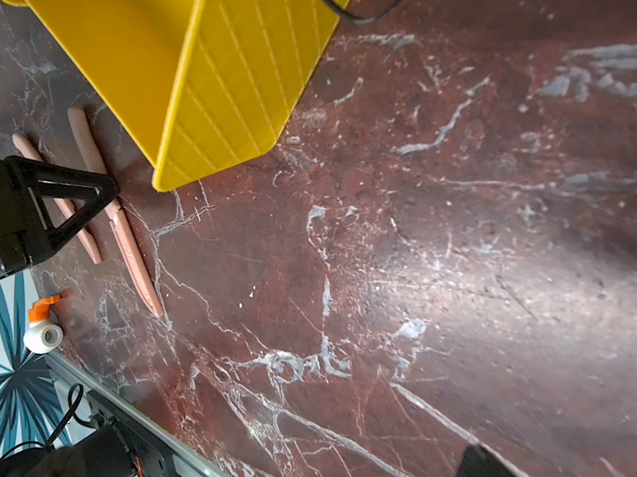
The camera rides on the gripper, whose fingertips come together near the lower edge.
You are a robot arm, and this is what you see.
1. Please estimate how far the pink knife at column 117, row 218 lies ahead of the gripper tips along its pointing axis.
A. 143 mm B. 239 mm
B. 239 mm
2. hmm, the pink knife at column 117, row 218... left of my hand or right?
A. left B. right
A. left
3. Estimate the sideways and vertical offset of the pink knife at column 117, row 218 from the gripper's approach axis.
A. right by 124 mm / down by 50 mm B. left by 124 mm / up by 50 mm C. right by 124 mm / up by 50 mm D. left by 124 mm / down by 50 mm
D. left by 124 mm / down by 50 mm
